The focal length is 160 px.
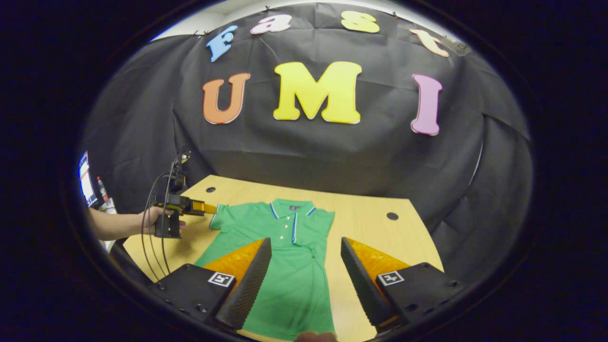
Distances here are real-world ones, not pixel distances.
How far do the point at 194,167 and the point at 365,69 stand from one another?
1.047m

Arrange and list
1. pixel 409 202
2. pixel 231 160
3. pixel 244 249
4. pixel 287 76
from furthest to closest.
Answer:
1. pixel 231 160
2. pixel 409 202
3. pixel 287 76
4. pixel 244 249

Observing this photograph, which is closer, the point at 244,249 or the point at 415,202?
the point at 244,249

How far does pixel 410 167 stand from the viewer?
0.553 m

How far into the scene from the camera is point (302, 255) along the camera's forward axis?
0.373 metres

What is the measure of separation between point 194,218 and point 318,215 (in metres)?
0.485

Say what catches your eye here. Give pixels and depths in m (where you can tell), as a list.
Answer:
- table (370,228): 0.477 m
- shirt (289,266): 0.336 m
- forearm (114,225)

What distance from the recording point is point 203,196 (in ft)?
1.947

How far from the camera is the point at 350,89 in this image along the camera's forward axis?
47.8cm

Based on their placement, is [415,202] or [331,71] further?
[415,202]

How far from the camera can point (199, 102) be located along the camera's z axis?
0.594 m

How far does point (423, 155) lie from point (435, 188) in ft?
0.746

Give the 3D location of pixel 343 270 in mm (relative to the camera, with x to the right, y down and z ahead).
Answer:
(103, 292, 325)

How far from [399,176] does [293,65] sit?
71.4 centimetres

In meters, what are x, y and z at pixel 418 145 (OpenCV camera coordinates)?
(0.475, -0.140, 0.498)

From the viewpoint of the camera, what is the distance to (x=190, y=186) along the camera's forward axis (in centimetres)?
72.9

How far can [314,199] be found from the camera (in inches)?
25.43

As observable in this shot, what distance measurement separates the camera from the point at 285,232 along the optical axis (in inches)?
17.83
